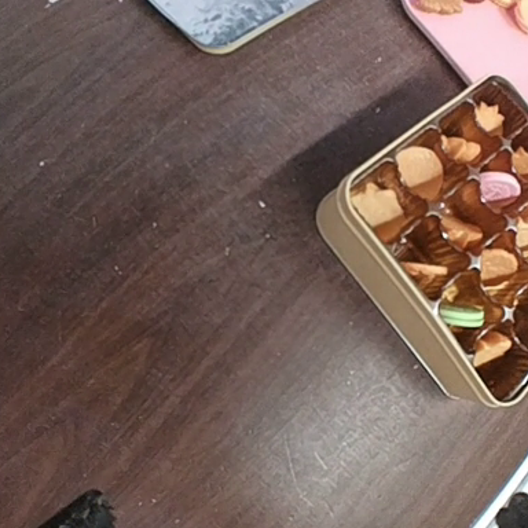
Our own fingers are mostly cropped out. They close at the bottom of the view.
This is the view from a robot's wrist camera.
gripper lateral delta to the pink rectangular tray at column 480, row 41 ... Right by 16.1 cm.
the pink rectangular tray at column 480, row 41 forward offset from the jaw tips along the tool axis ... 36.8 cm.
gripper-frame vertical shift to the pink rectangular tray at column 480, row 41 ... Up by 14.2 cm.
